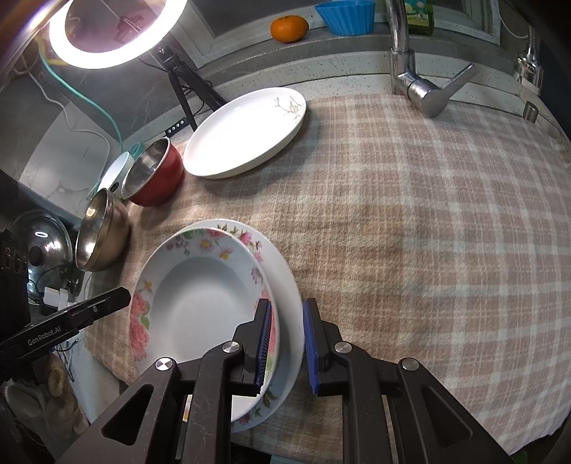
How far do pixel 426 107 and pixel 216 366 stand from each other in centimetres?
29.6

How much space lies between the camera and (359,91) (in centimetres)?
28.9

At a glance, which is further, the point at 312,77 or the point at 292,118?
the point at 312,77

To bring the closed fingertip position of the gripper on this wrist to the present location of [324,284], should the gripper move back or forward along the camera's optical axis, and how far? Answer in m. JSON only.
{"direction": "forward", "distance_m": 0.048}

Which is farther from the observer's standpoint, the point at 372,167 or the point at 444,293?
the point at 372,167

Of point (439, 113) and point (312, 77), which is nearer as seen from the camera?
point (439, 113)

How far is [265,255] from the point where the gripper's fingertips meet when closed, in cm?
5.8

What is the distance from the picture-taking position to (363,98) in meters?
0.231

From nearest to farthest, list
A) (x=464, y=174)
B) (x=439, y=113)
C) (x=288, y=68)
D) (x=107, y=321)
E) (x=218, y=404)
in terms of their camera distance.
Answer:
(x=218, y=404) → (x=464, y=174) → (x=439, y=113) → (x=107, y=321) → (x=288, y=68)

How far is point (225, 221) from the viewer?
0.660 feet

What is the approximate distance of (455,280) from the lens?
13.9 cm

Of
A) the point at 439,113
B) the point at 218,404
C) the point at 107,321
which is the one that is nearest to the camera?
the point at 218,404

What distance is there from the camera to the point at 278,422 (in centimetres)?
14.7

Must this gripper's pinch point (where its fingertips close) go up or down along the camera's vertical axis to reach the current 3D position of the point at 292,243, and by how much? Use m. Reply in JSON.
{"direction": "up", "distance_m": 0.041}

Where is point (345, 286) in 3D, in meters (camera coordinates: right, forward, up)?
(0.046, 0.170, -0.031)

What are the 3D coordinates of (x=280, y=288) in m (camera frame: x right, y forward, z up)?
(-0.005, 0.161, -0.030)

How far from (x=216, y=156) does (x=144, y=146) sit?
0.427m

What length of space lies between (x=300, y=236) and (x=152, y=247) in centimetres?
21.5

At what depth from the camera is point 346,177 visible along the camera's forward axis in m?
0.202

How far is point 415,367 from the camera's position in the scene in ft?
0.205

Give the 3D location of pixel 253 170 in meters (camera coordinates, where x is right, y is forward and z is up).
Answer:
(-0.039, 0.245, 0.091)

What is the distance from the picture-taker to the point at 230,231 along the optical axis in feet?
0.645

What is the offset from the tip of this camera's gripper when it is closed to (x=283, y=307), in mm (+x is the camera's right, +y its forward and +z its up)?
(-4, 26, -6)

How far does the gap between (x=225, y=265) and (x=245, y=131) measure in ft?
0.688

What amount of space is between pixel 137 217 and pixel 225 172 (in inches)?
8.28

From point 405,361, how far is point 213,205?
0.243 meters

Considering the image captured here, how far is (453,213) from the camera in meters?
0.155
